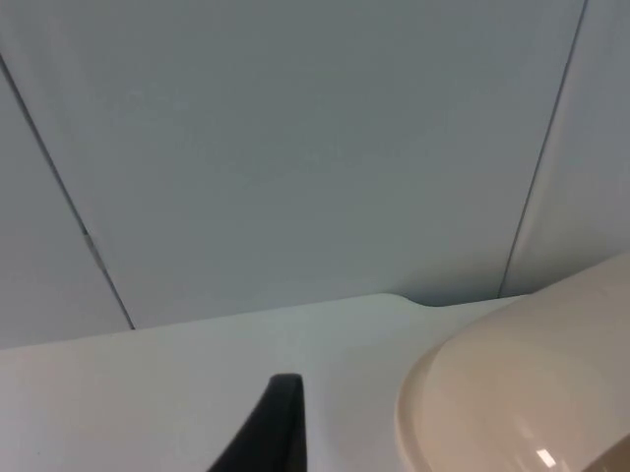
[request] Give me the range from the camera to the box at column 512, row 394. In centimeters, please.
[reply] It's roughly 32.2 cm from the lens.
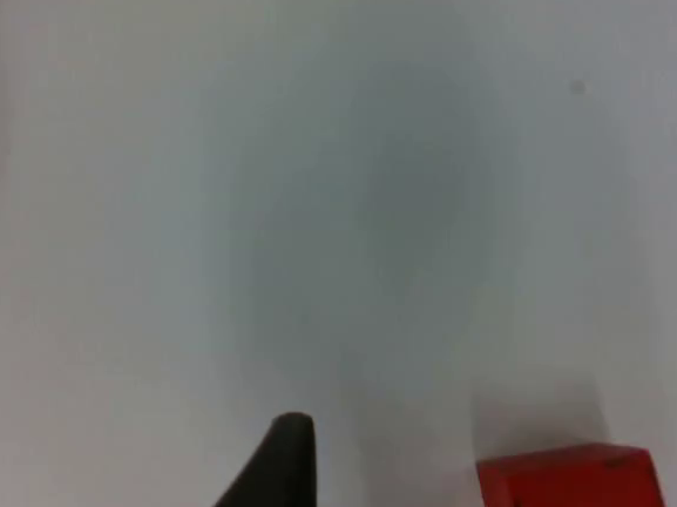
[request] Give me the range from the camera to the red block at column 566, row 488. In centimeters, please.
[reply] It's roughly 23.3 cm from the lens.
